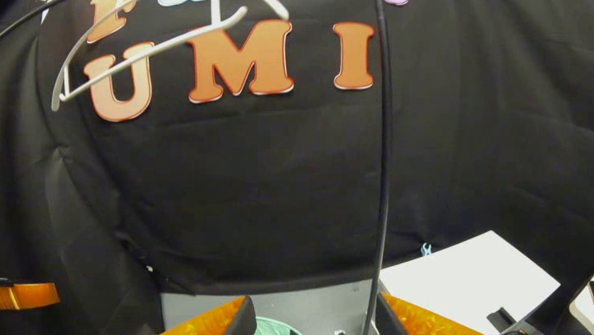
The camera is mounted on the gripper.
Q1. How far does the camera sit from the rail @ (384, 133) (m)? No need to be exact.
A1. 0.45 metres

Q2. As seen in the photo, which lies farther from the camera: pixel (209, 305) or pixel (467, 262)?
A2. pixel (209, 305)

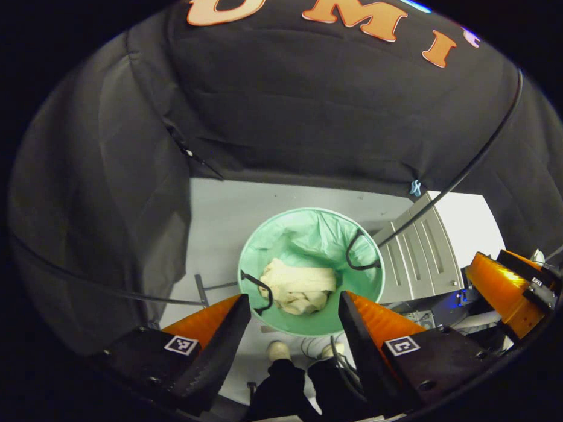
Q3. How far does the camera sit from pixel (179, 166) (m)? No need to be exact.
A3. 0.87 metres

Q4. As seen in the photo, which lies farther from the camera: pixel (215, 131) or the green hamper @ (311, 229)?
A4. pixel (215, 131)

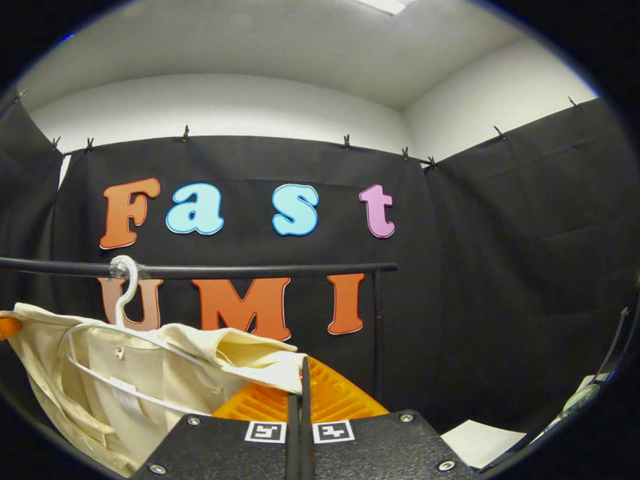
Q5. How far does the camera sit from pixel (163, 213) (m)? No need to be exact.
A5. 0.81 metres

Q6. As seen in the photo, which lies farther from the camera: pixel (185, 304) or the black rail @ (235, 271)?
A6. pixel (185, 304)

